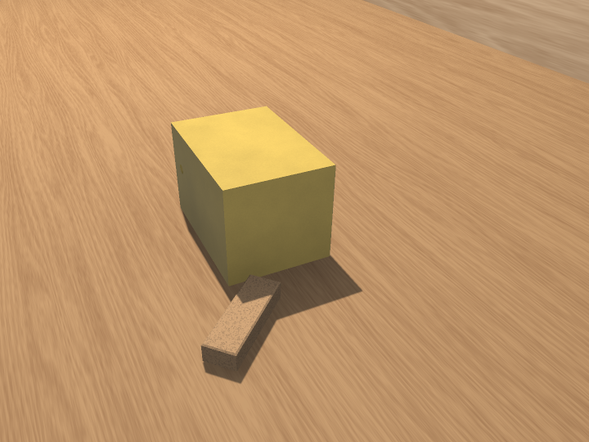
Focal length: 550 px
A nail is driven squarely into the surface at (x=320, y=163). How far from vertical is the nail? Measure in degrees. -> 1
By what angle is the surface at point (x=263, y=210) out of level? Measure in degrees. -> 90
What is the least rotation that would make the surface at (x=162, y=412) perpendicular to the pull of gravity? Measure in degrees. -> 0
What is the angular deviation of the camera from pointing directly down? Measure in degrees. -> 56
